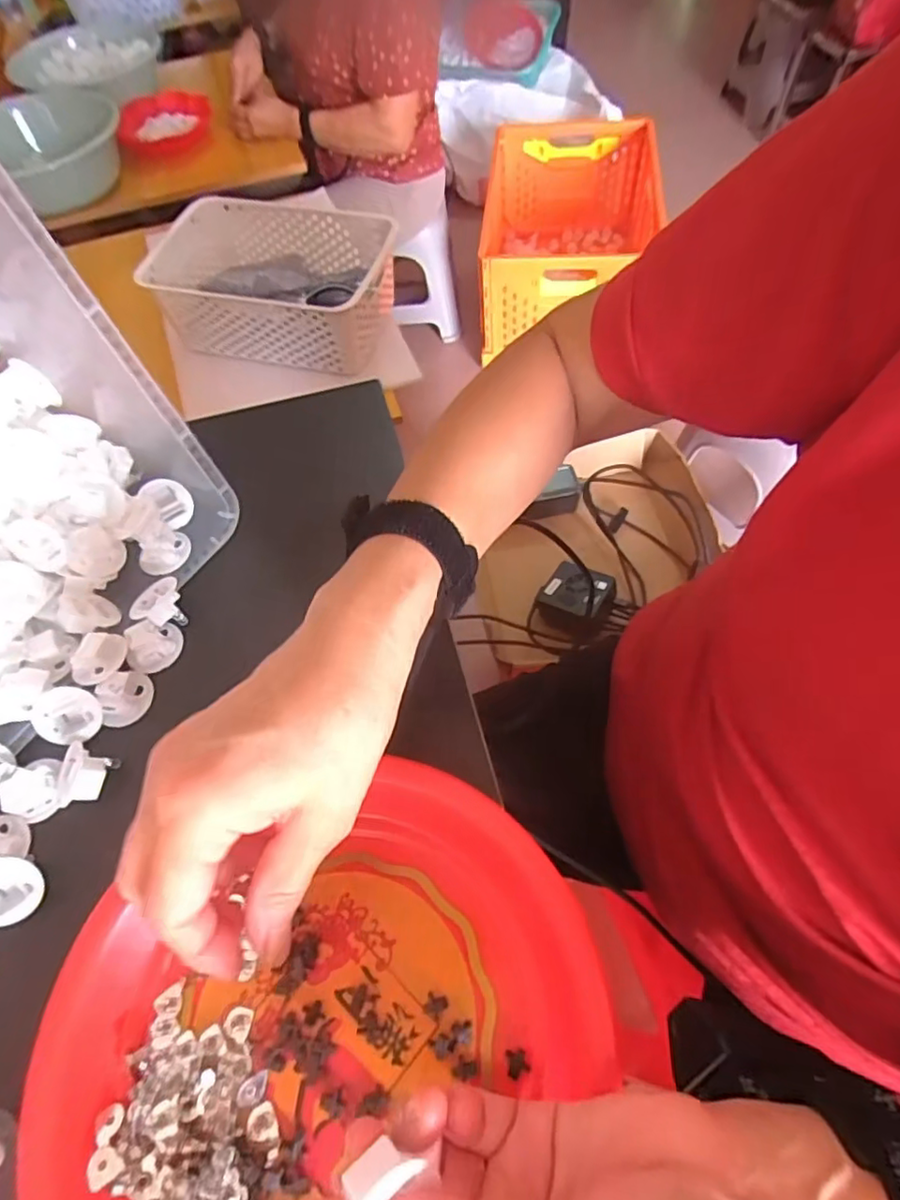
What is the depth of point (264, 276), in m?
0.82
